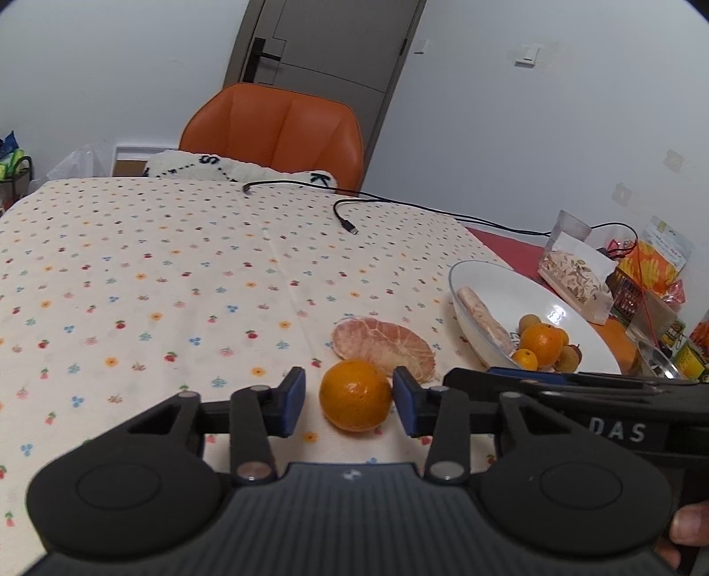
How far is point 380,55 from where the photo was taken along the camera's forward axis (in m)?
1.405

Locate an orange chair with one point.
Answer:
[275, 129]

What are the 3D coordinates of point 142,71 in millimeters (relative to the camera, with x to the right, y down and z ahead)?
(-951, -1023, 1009)

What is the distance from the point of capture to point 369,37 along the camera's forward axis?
132.0 cm

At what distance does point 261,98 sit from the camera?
743mm

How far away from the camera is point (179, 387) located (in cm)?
15.2

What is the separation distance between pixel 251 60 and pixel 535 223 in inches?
54.96

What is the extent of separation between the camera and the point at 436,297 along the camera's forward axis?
325mm

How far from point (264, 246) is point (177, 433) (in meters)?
0.252

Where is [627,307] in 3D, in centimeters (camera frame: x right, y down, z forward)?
(63.7, 2.6, 56.3)

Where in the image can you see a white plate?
(510, 284)

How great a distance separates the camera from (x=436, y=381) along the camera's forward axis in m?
0.220

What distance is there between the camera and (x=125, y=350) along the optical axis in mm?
157

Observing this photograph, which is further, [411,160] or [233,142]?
[411,160]

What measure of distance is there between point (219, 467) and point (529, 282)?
0.362 meters

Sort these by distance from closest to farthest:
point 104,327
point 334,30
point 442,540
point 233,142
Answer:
1. point 442,540
2. point 104,327
3. point 233,142
4. point 334,30

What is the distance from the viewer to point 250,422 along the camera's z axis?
0.261 ft

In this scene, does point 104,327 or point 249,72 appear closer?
point 104,327

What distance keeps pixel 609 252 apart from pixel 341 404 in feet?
2.788
